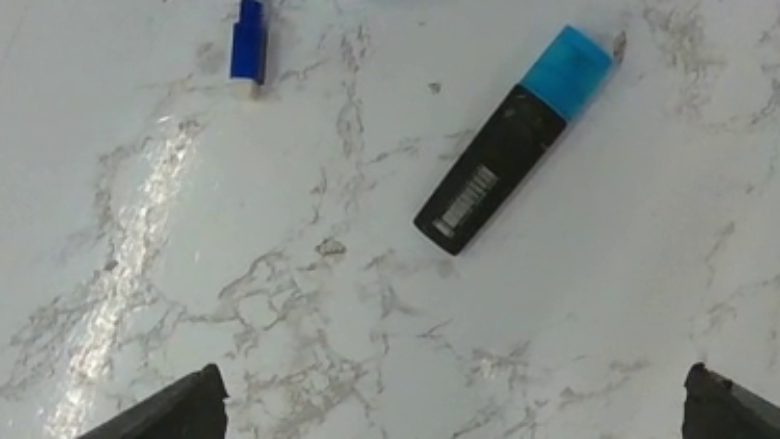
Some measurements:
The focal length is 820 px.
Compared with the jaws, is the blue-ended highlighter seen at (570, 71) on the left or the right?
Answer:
Right
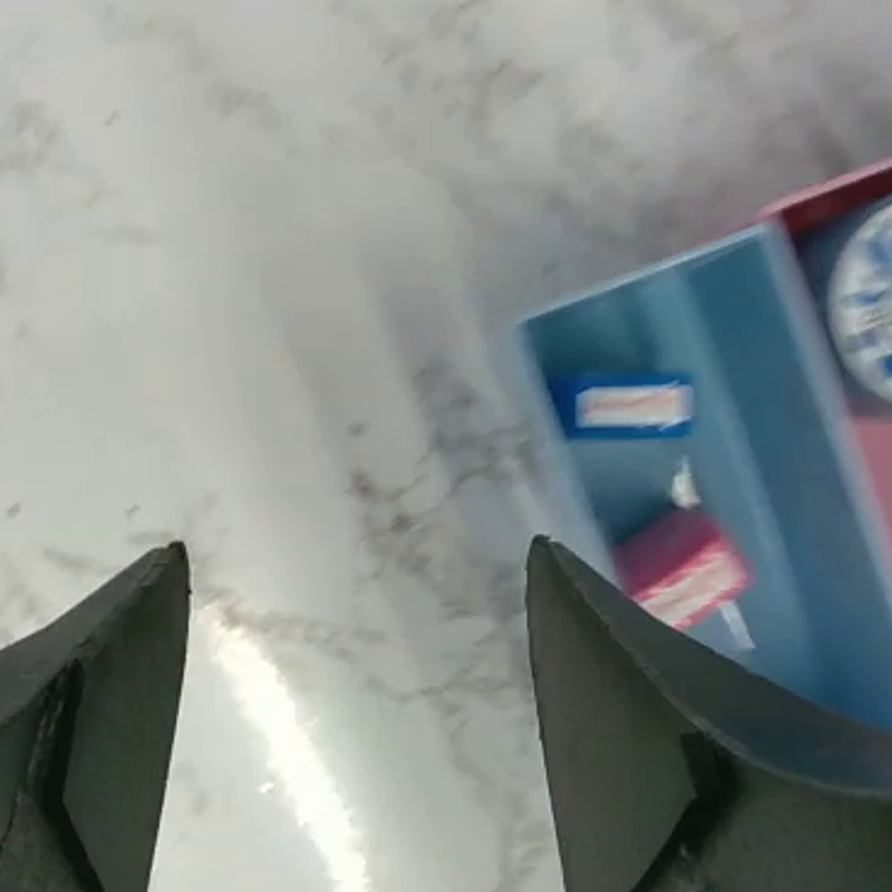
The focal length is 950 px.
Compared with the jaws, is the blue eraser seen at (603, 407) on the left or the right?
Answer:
Right
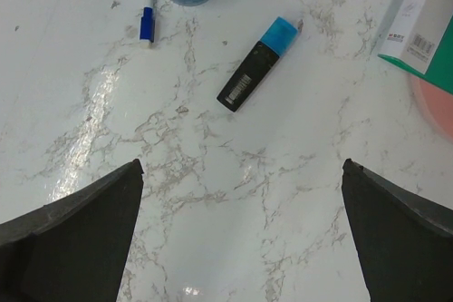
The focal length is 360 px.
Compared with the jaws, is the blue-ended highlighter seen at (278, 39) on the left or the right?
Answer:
Right
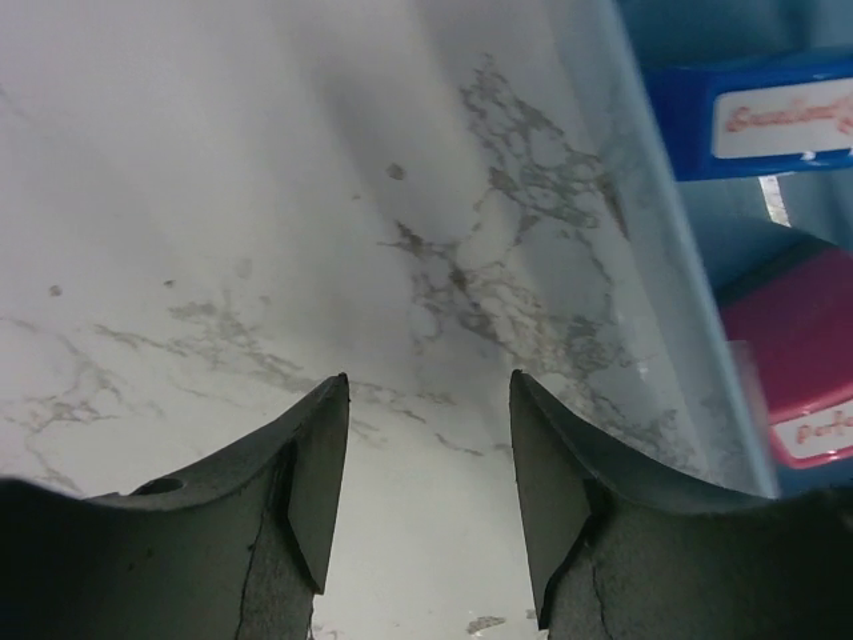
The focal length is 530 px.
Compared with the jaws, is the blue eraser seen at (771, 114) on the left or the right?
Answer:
Right
